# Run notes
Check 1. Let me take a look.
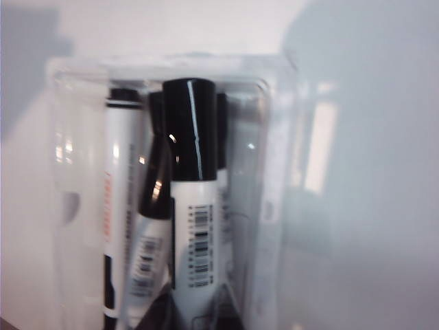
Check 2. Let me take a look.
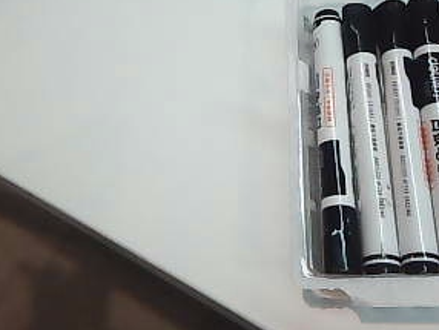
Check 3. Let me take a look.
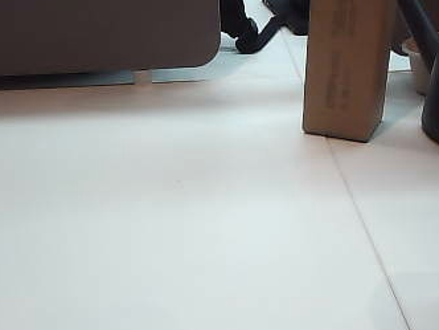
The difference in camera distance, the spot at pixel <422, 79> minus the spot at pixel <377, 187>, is 21 centimetres.
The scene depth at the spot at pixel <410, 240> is 43 centimetres.
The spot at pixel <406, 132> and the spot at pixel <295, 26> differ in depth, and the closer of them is the spot at pixel <406, 132>.
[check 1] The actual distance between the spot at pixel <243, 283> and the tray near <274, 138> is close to 7 centimetres.
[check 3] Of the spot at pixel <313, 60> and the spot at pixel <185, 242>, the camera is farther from the spot at pixel <313, 60>.
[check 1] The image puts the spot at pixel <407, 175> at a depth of 11 centimetres.
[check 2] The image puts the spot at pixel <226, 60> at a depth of 38 centimetres.
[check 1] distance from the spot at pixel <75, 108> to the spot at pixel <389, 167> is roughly 16 centimetres
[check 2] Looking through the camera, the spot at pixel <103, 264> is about 36 centimetres away.
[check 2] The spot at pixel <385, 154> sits 32 centimetres from the camera.
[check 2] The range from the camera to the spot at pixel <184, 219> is 34 centimetres.
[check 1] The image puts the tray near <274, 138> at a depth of 13 centimetres.
